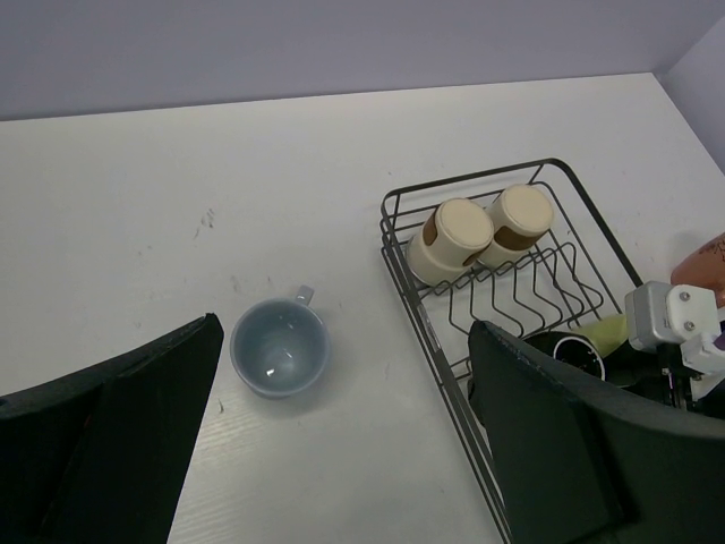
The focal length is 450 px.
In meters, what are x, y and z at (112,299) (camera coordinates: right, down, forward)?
(-0.260, 0.026, 0.462)

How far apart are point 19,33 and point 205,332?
0.486 m

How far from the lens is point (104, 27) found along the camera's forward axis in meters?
0.451

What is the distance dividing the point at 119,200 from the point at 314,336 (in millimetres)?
291

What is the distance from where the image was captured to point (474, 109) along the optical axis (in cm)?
69.2

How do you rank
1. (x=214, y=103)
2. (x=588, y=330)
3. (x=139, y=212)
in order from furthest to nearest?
(x=214, y=103), (x=139, y=212), (x=588, y=330)

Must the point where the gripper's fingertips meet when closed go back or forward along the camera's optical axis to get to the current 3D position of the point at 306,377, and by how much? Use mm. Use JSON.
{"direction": "forward", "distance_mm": 256}

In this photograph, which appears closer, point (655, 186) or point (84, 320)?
point (84, 320)

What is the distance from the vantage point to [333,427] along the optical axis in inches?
18.02

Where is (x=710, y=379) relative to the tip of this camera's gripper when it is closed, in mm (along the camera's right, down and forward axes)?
(241, 52, 146)

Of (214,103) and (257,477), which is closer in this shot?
(257,477)

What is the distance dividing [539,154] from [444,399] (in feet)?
1.373

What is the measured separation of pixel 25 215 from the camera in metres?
0.479

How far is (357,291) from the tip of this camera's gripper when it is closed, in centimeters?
37.6

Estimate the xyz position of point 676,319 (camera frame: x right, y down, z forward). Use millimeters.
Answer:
(194, 27, 270)

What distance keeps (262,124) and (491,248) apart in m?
0.341

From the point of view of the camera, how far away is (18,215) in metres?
0.477

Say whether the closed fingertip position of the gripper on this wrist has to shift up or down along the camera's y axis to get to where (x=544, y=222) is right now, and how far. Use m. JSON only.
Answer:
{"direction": "up", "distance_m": 0.075}

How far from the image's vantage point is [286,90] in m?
0.605

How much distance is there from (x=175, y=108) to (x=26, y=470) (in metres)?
0.598

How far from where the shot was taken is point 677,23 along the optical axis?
728 mm

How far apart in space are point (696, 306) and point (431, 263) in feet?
0.830

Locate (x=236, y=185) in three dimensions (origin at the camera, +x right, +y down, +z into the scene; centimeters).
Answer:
(-15.4, -11.1, 54.9)

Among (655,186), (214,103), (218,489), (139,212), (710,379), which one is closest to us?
(710,379)

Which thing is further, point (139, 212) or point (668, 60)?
point (668, 60)

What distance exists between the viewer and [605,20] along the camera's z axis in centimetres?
66.9

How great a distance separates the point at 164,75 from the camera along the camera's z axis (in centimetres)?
52.5
